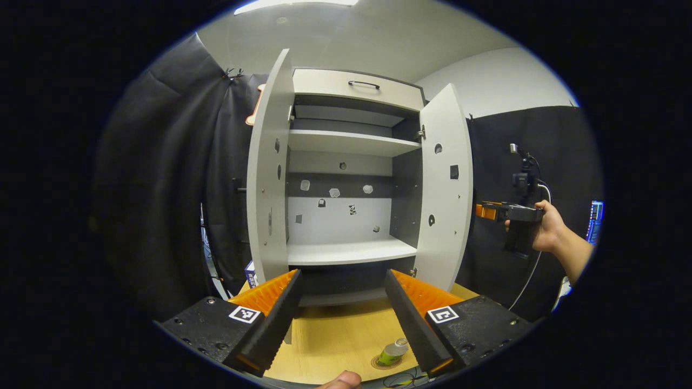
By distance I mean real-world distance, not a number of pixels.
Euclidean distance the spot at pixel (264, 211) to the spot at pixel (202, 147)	0.65 meters.
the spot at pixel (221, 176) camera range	0.67 meters.
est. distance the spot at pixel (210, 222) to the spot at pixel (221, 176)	0.26 meters.
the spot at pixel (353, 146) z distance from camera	0.65 meters.
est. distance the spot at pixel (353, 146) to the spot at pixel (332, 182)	0.21 meters.
